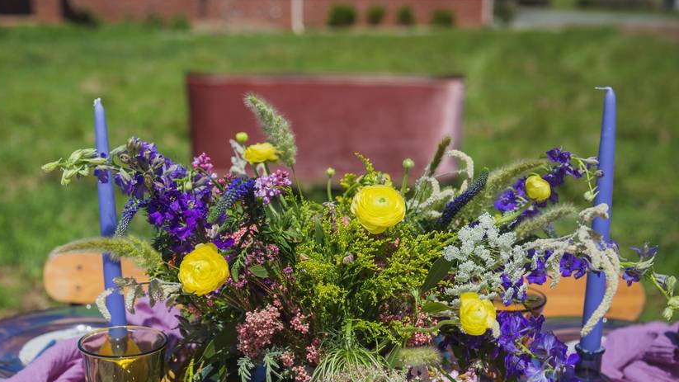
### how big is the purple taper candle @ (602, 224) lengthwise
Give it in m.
0.240

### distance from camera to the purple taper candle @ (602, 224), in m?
1.101

